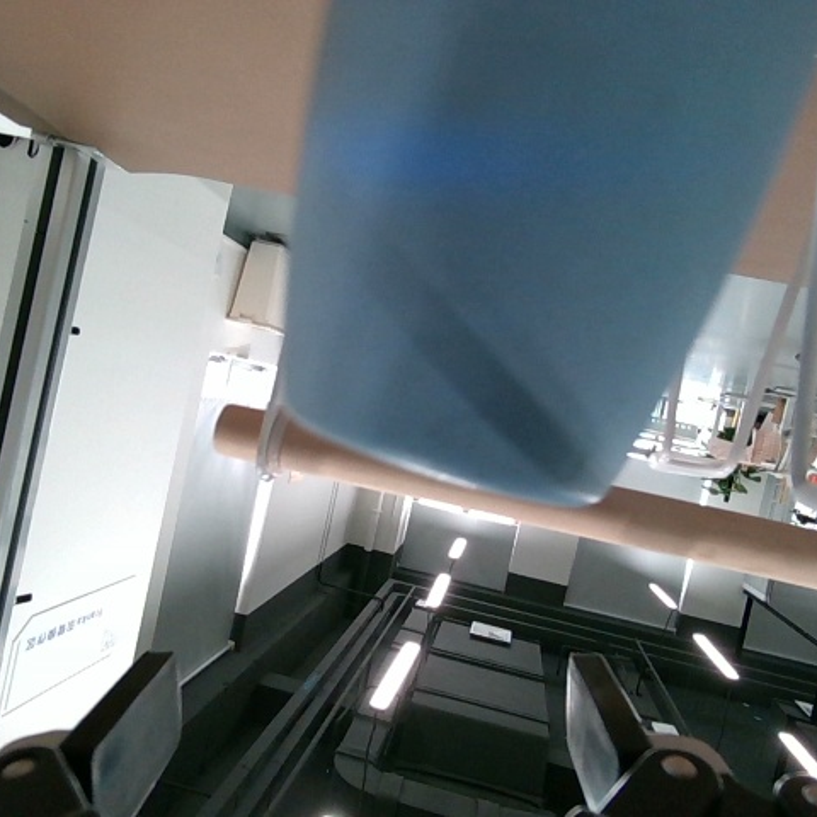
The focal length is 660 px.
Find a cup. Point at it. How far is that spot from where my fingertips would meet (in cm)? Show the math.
Where the fingertips would meet: at (377, 665), depth ≈ 16.4 cm
Cup: at (533, 239), depth ≈ 10.2 cm
Ahead = object depth − fingertip depth = 10.2 − 16.4 = -6.2 cm
Right of the fingertips ≈ 2.8 cm
Down from the fingertips ≈ -8.9 cm
Distance = √(ahead² + right² + down²) = √((-6.2)² + 2.8² + (-8.9)²) = 11.2 cm
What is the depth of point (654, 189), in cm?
10.0
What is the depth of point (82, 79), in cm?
39.3
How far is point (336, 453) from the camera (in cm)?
15.6
